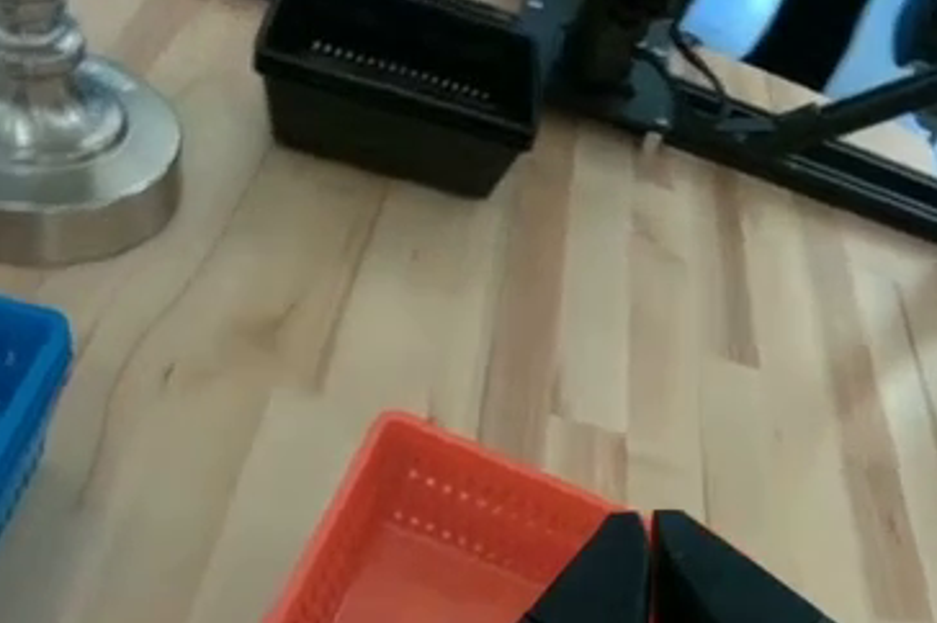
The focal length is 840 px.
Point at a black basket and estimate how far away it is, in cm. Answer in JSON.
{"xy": [444, 73], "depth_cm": 56.1}
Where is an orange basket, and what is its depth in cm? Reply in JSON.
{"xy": [449, 534], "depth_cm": 35.0}
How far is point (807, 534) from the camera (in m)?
0.452
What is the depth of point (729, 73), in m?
0.771
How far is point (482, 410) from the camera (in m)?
0.427
